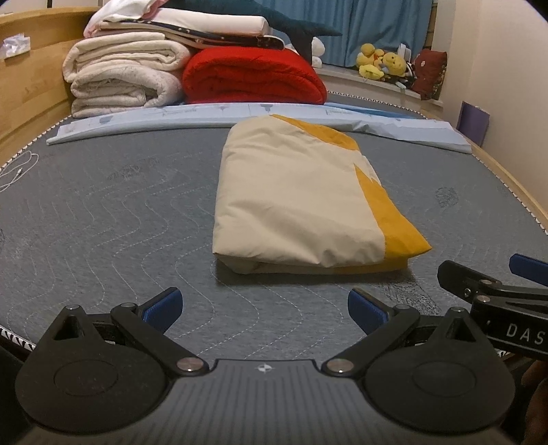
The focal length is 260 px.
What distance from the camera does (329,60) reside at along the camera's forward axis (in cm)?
176.4

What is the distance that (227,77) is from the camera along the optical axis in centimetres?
86.1

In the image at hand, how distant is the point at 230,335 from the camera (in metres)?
0.282

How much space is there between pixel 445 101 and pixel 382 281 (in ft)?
5.546

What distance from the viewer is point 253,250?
1.028ft

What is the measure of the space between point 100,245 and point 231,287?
243mm

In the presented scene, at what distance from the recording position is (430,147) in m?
0.879

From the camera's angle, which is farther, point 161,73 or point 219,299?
point 161,73

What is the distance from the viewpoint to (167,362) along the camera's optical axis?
0.199ft

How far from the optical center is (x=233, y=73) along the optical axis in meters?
0.851

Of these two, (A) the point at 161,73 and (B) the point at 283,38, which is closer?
(A) the point at 161,73

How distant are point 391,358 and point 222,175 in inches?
15.54

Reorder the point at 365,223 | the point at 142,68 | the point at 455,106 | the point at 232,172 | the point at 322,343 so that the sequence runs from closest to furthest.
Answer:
the point at 322,343 < the point at 365,223 < the point at 232,172 < the point at 142,68 < the point at 455,106

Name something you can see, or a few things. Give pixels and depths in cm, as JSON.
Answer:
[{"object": "grey quilted mattress", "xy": [103, 212], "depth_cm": 43.0}]

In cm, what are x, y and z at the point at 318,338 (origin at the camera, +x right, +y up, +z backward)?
(6.0, -13.4, -28.5)

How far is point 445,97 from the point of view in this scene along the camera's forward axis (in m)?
1.265

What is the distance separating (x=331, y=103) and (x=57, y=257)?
1201mm

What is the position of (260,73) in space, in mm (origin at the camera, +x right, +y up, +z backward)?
(-33, 593, -858)
